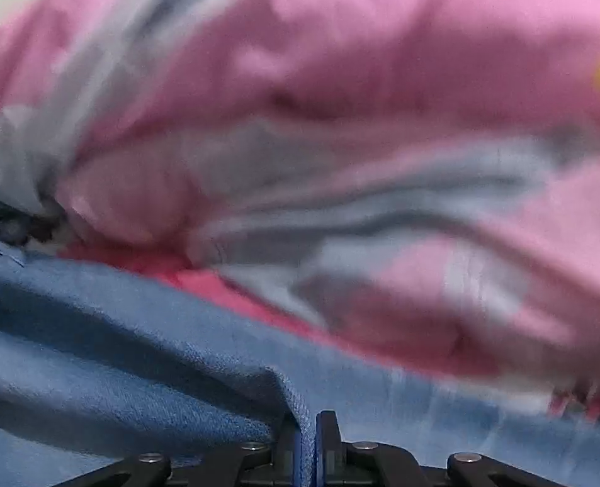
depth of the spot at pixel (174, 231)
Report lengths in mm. 370 millimetres.
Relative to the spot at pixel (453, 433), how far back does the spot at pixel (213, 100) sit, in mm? 99 millimetres.
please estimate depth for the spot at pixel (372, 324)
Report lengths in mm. 276 millimetres.
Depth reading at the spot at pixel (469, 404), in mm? 219 millimetres.
